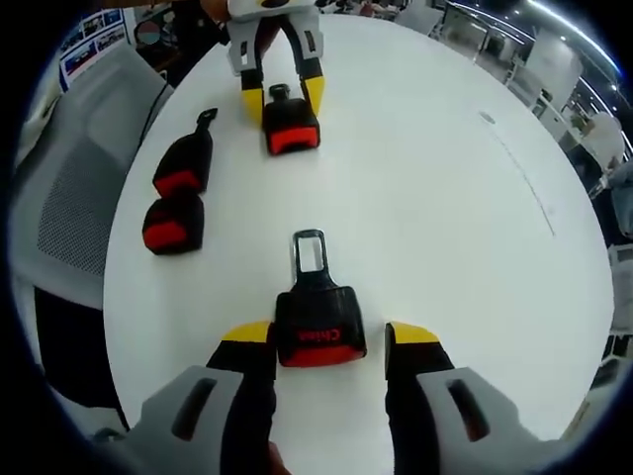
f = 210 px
Please identify which of pixel (329,334) and pixel (474,351) is nearest the camera. Use a full sentence.
Between pixel (329,334) and pixel (474,351), the lens is nearest to pixel (329,334).
Order pixel (452,221) and pixel (452,147) by distance to the camera: which is closest? Use a full sentence.
Looking at pixel (452,221) and pixel (452,147), the camera sits closer to pixel (452,221).
distance camera pixel (362,173)
Answer in cm. No need to be exact. Tell me briefly.
The depth of pixel (362,173) is 20cm.
Compute the depth of pixel (453,163) in camera coordinates. Answer in cm. No need to be exact. Tell me briefly.
The photo places pixel (453,163) at a depth of 22cm.
Give the 3D distance separating pixel (474,351) and pixel (452,147). Answer in cm. No need to be exact. Tell me briefly.
The 3D distance between pixel (474,351) and pixel (452,147) comes to 25cm.
Along the viewing direction, how far away is pixel (297,176) in cm? No need to be exact. Tell me briefly.
In camera coordinates, pixel (297,176) has a depth of 19cm.
Work out how far pixel (297,176) is from pixel (329,334). Answer in cm. No need to be exact. Tell me briefly.
Pixel (297,176) and pixel (329,334) sit about 14cm from each other.
Any idea how far pixel (452,221) is from pixel (362,173) in cm? No need to be exact. Tell me briefly.
As the crow flies, pixel (452,221) to pixel (362,173) is 10cm.
